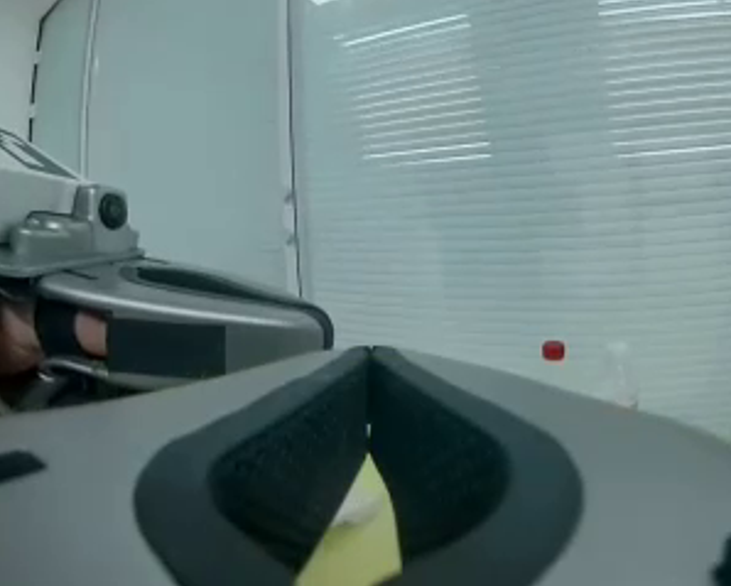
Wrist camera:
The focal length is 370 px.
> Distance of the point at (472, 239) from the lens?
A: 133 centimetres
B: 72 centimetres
B
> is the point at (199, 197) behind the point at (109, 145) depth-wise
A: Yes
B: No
B
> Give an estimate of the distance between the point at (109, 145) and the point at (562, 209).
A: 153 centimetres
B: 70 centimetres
A
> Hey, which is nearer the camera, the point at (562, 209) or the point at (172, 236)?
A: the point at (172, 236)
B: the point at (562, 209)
B
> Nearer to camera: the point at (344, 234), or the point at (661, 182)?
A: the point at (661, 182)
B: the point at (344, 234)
A
